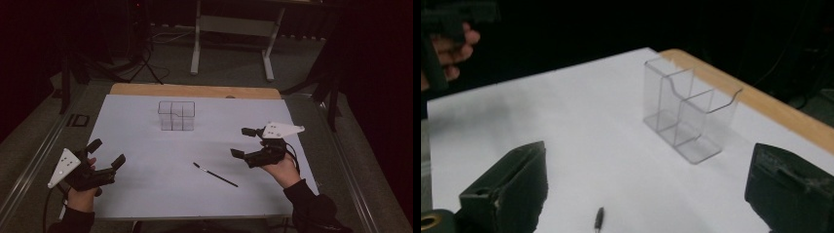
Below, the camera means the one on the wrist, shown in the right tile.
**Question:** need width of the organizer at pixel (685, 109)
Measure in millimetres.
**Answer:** Roughly 128 mm.

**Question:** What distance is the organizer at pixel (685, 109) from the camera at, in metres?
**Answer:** Roughly 0.332 m.

